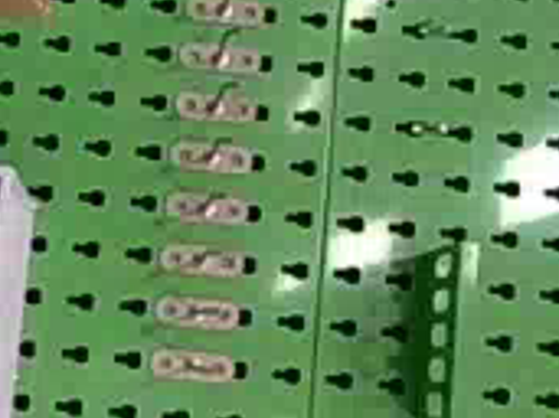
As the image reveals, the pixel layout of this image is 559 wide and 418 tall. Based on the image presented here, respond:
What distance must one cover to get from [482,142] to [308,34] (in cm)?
22.4

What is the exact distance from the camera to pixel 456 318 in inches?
28.19

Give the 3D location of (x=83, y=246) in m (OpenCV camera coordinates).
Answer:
(-0.214, 0.040, 0.751)

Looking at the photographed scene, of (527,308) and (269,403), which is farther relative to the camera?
(527,308)

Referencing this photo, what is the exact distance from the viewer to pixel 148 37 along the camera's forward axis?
0.790 meters

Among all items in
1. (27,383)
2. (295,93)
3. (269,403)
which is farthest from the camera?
(295,93)

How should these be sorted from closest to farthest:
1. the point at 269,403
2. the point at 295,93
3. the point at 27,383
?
the point at 27,383 → the point at 269,403 → the point at 295,93

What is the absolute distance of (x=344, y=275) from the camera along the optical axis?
0.816m

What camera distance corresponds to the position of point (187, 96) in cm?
78.7

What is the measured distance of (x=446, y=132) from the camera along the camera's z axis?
0.852 metres

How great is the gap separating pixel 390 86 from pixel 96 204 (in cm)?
35.0

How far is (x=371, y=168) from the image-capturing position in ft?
2.680

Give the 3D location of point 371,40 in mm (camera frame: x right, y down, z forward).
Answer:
(94, -185, 843)

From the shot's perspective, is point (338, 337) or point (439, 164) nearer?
point (338, 337)

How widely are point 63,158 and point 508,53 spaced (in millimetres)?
506

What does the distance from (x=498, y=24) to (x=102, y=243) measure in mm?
505

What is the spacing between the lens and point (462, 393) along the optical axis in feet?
2.320

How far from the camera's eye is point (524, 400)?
0.807m

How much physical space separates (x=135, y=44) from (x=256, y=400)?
410mm

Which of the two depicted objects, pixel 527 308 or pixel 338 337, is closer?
pixel 338 337

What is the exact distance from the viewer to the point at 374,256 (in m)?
0.799

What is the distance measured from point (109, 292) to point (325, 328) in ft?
0.764

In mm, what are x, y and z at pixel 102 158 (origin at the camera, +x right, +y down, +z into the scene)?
(-191, -56, 753)
